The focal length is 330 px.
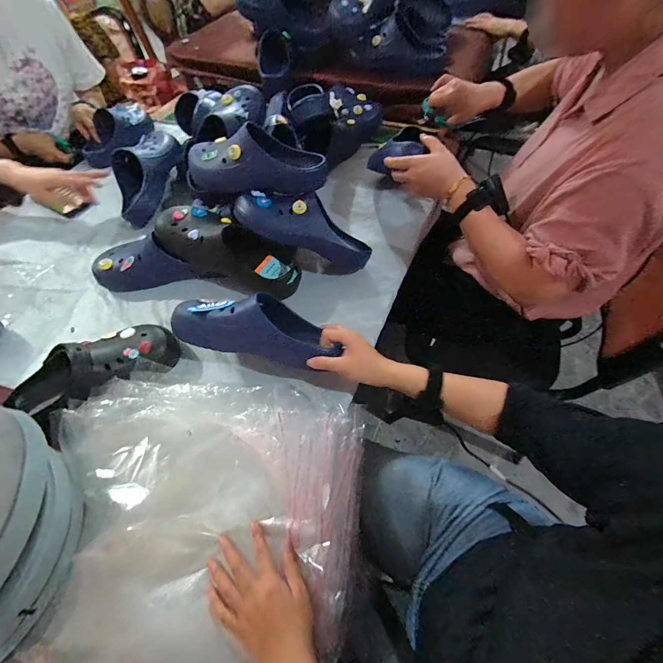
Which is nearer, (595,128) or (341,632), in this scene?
(341,632)

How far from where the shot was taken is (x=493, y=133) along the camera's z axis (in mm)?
1181

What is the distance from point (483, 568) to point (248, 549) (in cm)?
30.1

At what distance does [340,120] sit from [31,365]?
33.73 inches

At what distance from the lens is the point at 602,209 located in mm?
443

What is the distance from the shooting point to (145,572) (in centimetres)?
42.2

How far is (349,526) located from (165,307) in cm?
50.6

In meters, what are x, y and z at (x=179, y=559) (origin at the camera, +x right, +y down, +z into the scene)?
(-0.196, 0.294, 0.426)

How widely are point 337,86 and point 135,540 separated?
41.96 inches

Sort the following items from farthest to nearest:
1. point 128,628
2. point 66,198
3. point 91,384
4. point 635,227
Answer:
1. point 66,198
2. point 91,384
3. point 635,227
4. point 128,628

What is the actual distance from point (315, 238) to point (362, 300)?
15.1cm

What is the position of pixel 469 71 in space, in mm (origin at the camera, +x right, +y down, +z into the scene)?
(468, -882, 1117)

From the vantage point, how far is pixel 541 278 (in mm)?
507

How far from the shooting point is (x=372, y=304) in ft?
2.134

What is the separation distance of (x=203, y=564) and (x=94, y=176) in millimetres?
785

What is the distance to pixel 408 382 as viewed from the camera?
1.499ft

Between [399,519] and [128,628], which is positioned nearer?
[128,628]

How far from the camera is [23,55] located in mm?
822

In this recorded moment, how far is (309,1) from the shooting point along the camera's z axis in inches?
33.82

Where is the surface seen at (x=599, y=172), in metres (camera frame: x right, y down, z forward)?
(0.345, -0.205, 0.424)

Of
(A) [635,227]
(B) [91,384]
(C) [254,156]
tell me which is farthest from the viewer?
(C) [254,156]

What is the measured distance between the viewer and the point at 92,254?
0.724 metres
